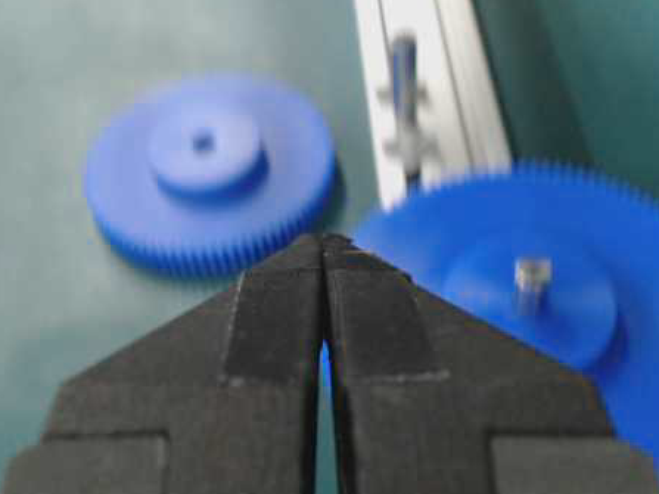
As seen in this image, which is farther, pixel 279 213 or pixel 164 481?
pixel 279 213

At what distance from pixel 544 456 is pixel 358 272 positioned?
0.05 meters

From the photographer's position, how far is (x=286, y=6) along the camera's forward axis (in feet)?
1.77

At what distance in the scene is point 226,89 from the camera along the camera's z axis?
18.67 inches

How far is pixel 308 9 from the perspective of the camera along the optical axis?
1.762 feet

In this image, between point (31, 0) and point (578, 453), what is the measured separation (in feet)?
1.79

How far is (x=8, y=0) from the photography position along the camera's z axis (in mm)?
564

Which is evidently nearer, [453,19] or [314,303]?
[314,303]

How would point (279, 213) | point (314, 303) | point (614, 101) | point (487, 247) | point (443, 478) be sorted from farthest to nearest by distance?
1. point (614, 101)
2. point (279, 213)
3. point (487, 247)
4. point (314, 303)
5. point (443, 478)

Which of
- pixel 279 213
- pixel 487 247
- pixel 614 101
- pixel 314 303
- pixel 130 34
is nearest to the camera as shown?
pixel 314 303

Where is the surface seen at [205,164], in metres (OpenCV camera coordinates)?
(-0.055, -0.037, 0.428)

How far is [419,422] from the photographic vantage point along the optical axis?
8.7cm

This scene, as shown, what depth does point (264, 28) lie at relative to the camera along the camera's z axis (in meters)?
0.53

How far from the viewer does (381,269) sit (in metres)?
0.13

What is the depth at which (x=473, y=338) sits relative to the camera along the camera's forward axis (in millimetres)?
105

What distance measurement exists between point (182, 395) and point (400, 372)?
22mm

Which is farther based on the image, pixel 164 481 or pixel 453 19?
pixel 453 19

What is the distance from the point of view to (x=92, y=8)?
1.813ft

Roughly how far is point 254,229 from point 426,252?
89mm

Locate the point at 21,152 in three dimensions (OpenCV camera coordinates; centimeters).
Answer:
(-15.5, -4.7, 47.9)

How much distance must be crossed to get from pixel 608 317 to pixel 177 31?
12.10 inches

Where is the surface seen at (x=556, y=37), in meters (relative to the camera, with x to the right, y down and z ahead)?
(0.121, -0.111, 0.509)

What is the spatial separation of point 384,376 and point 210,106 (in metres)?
0.37
